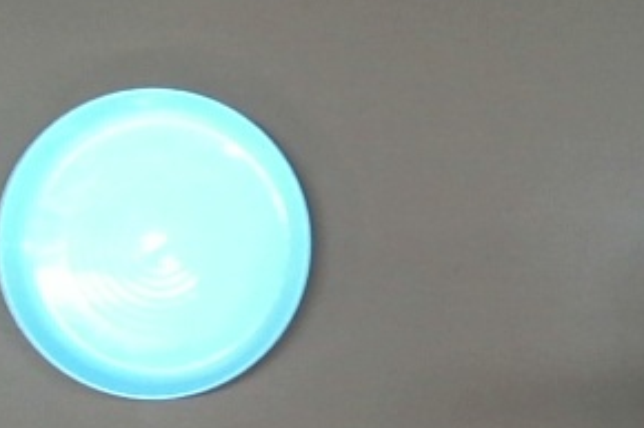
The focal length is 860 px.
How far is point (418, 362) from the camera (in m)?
0.54
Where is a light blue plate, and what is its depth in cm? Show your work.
Position in the image: (154, 214)
Edge pixels: (153, 89), (153, 398)
Size in the image = 398 - 89 = 309 px
True size ≈ 18.5 cm
Depth = focal length * true size / size in the image = 860 * 18.5 / 309 = 51.5 cm
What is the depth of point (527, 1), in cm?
54.1
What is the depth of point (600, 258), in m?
0.54
